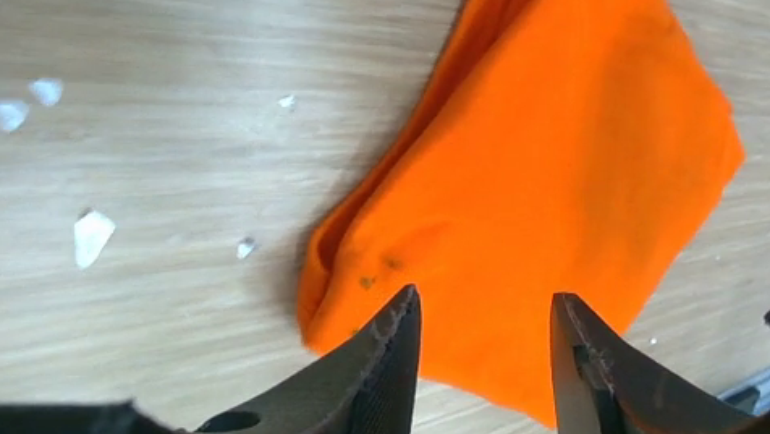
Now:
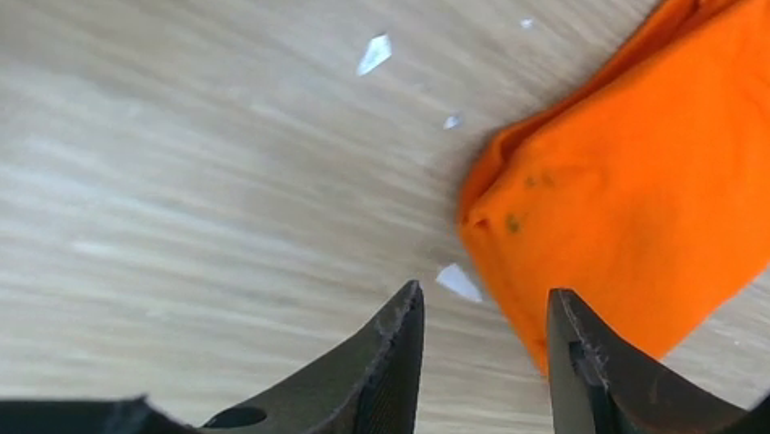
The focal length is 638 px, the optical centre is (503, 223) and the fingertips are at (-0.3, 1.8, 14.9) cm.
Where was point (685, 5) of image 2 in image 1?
out of view
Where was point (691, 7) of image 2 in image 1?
out of view
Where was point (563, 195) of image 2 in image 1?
[421, 269]
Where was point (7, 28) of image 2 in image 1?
out of view
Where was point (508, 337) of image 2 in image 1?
[435, 389]
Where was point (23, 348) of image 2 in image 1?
out of view
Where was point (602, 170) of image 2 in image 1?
[468, 210]
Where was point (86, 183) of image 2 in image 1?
out of view
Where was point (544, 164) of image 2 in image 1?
[382, 248]
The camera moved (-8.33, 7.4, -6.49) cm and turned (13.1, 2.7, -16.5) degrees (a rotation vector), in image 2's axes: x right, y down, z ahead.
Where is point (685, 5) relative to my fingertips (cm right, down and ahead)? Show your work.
In image 1: out of view, so can't triangulate
Estimated depth ~ 31.3 cm
Right of the camera = (x - centre x) * depth / focal length = (685 - 503) * 31.3 / 638 = 8.9 cm
Down from the camera = (y - centre y) * depth / focal length = (5 - 223) * 31.3 / 638 = -10.7 cm
Offset = (right, down, depth) - fingertips = (8.9, -10.7, 31.3) - (-0.3, 1.8, 14.9) = (9.2, -12.5, 16.4) cm
Between the fingers? no
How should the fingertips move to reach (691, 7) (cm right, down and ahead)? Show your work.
In image 1: out of view, so can't triangulate
Estimated depth ~ 31.5 cm
Right of the camera ~ 9.4 cm
Down from the camera ~ -10.8 cm
Offset = (right, down, depth) - fingertips = (9.4, -10.8, 31.5) - (-0.3, 1.8, 14.9) = (9.7, -12.6, 16.6) cm
Between the fingers? no
